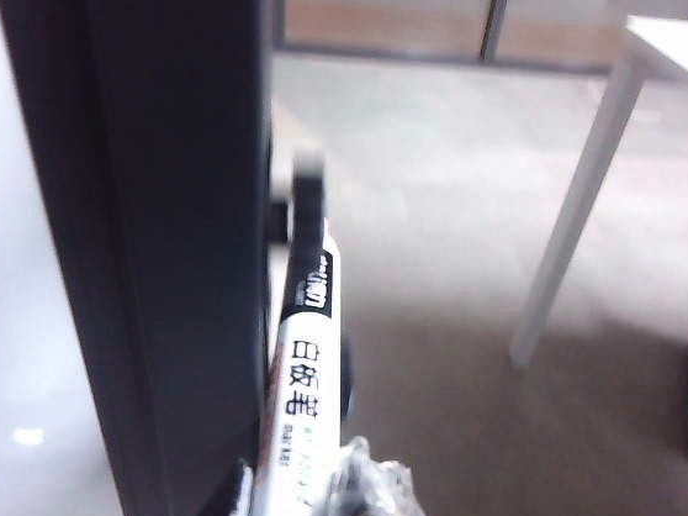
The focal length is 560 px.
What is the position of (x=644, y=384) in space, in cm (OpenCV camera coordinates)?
(67.9, 28.6, 127.1)

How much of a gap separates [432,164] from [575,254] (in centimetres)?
61.8

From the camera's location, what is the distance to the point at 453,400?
47.48 inches

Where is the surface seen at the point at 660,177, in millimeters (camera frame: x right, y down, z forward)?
(1175, -300, 2084)

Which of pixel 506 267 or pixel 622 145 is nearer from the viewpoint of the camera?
pixel 506 267

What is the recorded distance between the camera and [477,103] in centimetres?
253.1

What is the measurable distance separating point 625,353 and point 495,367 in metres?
0.336

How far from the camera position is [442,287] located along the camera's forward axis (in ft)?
4.908

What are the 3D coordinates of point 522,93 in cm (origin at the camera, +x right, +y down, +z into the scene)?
(84.7, -78.3, 266.3)

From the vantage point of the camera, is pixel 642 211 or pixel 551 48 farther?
pixel 551 48

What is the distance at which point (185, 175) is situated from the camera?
0.079 m

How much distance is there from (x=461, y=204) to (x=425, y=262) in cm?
35.4

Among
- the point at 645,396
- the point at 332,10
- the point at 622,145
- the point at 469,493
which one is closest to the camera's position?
the point at 469,493

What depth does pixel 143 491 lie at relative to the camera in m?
0.135

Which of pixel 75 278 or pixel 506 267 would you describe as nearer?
pixel 75 278

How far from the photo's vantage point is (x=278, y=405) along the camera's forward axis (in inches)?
4.04

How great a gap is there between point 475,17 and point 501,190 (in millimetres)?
1194

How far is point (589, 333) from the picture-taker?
54.77 inches

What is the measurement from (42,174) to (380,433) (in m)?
1.107

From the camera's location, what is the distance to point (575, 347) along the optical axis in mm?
1353

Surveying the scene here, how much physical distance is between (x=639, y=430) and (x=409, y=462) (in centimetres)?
49.9

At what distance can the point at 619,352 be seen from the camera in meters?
1.350

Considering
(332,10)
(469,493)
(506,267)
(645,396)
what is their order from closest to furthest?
(469,493), (645,396), (506,267), (332,10)
